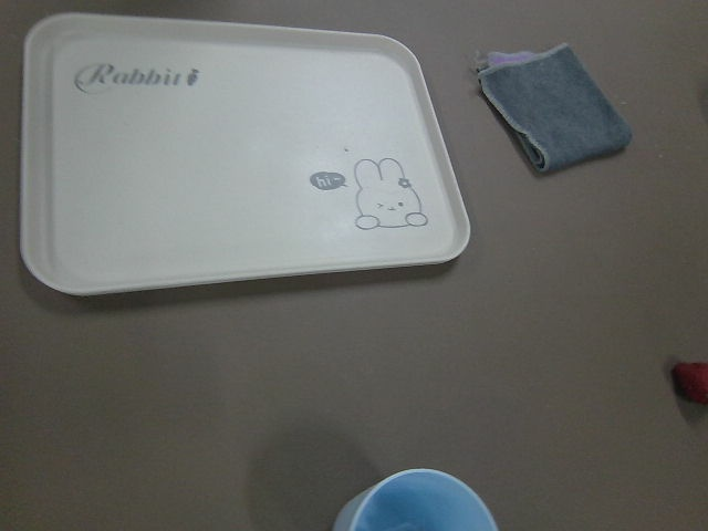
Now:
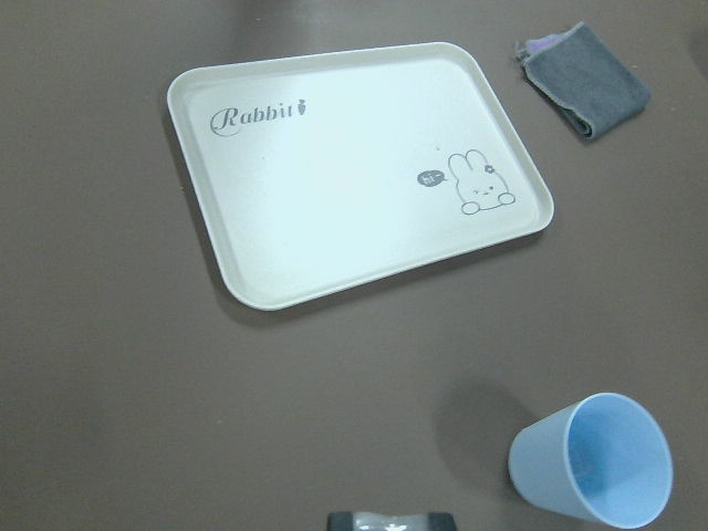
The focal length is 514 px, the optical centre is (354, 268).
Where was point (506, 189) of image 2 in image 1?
[418, 209]
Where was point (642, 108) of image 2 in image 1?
[619, 149]
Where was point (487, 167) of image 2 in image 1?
[402, 181]
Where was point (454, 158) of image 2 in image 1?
[363, 164]
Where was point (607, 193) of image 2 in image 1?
[548, 234]
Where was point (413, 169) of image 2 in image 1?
[308, 168]
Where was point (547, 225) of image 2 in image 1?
[455, 257]
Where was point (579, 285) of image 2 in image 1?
[481, 334]
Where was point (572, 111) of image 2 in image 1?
[526, 136]
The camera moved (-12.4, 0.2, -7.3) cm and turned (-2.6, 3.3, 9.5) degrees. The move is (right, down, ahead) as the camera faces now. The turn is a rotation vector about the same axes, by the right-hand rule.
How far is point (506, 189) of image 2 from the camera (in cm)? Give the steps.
Match in image 1: (418, 209)
Lens distortion: small
Without the rotation = (418, 209) rotated by (2.6, -3.3, -9.5) degrees = (376, 178)
Parallax in x = 376 − 506 = -130 px
Pixels from centre = 376 − 354 = 22 px
Depth = (focal length × move right − pixels from centre × move ahead) ÷ parallax = (514 × (-12.4) − 22 × (-7.3)) ÷ (-130) = (-6373.6 − (-160.6)) ÷ (-130) = -6213 ÷ (-130) = 47.8 cm
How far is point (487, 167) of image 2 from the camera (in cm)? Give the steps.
Match in image 1: (402, 181)
Lens distortion: small
Without the rotation = (402, 181) rotated by (2.6, -3.3, -9.5) degrees = (356, 153)
Parallax in x = 356 − 487 = -131 px
Pixels from centre = 356 − 354 = 2 px
Depth = (focal length × move right − pixels from centre × move ahead) ÷ parallax = (514 × (-12.4) − 2 × (-7.3)) ÷ (-131) = (-6373.6 − (-14.6)) ÷ (-131) = -6359 ÷ (-131) = 48.5 cm
